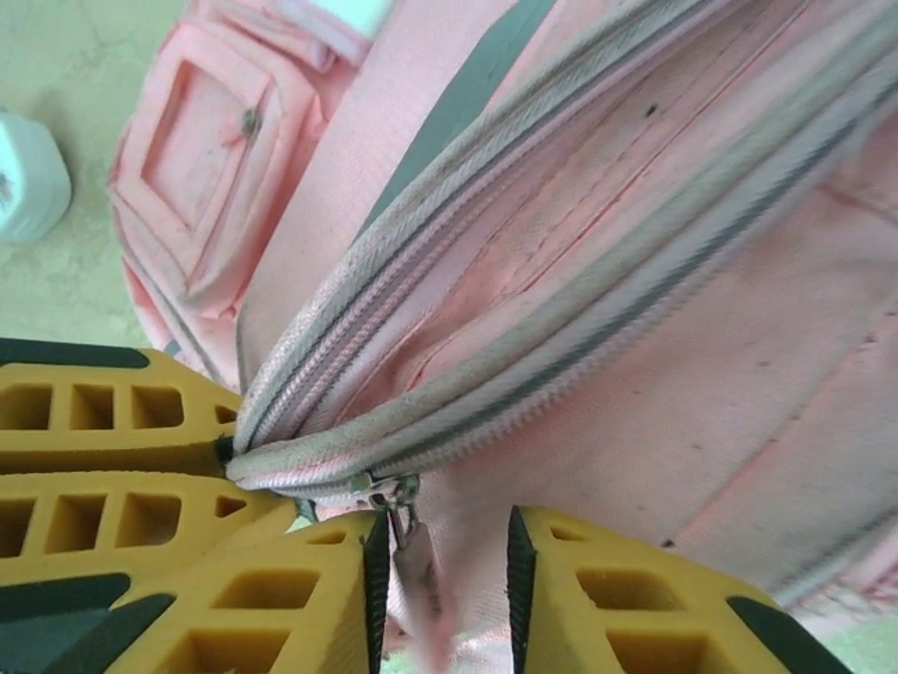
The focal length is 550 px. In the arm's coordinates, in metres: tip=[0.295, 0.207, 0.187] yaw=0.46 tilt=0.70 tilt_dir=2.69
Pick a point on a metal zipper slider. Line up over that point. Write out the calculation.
Metal zipper slider: at (396, 494)
Going straight down, the gripper lands at: (559, 473)
Error right in the image ≈ -0.009 m
Error up in the image ≈ 0.007 m, after correcting for the viewing angle (in raw pixels, the point is below the landing spot)
Image right, in the arm's axes = (cos(yaw), sin(yaw)) = (cos(0.46), sin(0.46)) = (0.896, 0.444)
Image up, in the arm's axes = (-sin(yaw), cos(yaw)) = (-0.444, 0.896)
Move = error right * image right + error up * image up = -0.009 * (0.896, 0.444) + 0.007 * (-0.444, 0.896) = (-0.011, 0.002) m
New position = tip + move = (0.295, 0.207) + (-0.011, 0.002) = (0.284, 0.209) m
Length of the move = sqrt((-0.011)^2 + 0.002^2) = 0.011 m
Lined up to begin with (within 0.02 m)? 0.011 < 0.02, so yes
